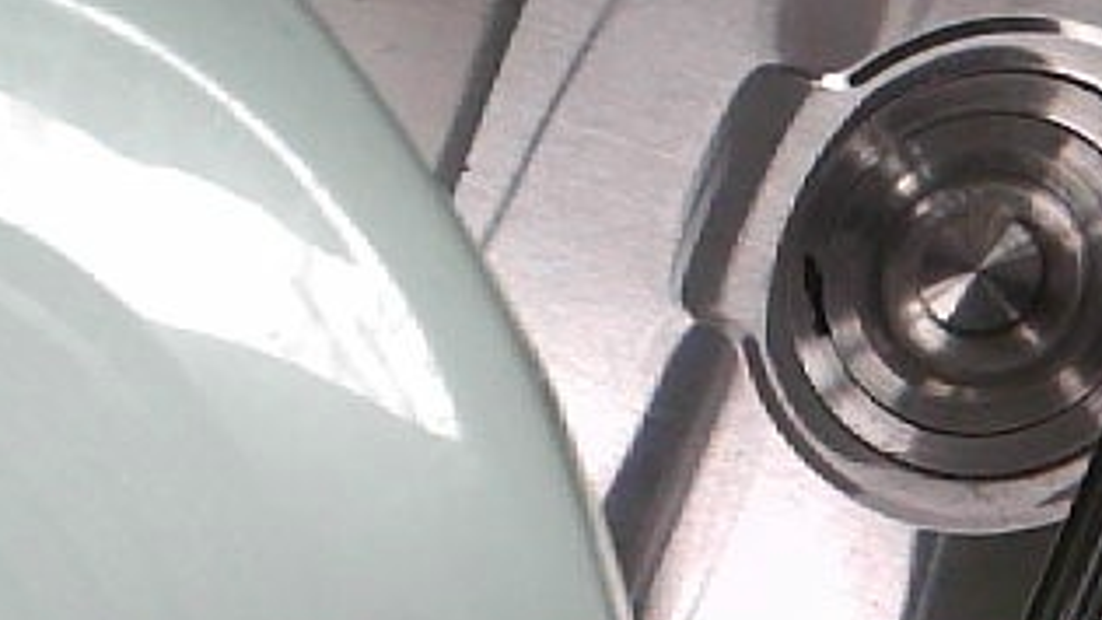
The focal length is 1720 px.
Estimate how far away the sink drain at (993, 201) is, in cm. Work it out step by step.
Real span ≈ 13.6 cm
Edge pixels: (873, 502), (1065, 24)
Apparent span = √((1065 − 873)² + (502 − 24)²) = 515 px
Distance from the camera = focal length × real span ÷ apparent span = 1720 × 13.6 ÷ 515 = 45.4 cm
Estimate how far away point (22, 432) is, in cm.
14.2
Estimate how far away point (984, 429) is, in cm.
46.1
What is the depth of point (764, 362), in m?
0.48
